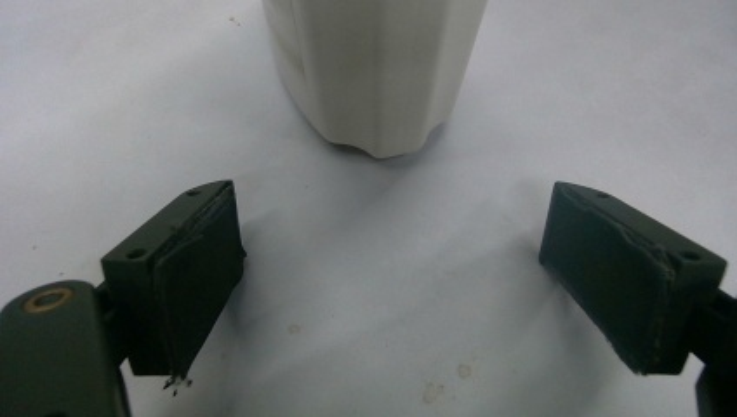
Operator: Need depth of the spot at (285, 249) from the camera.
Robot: 0.100 m
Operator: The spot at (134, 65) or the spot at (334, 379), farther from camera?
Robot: The spot at (134, 65)
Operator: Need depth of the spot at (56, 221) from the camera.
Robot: 0.101 m
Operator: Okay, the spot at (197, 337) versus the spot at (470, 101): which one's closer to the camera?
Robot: The spot at (197, 337)
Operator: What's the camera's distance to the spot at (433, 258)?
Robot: 0.099 m
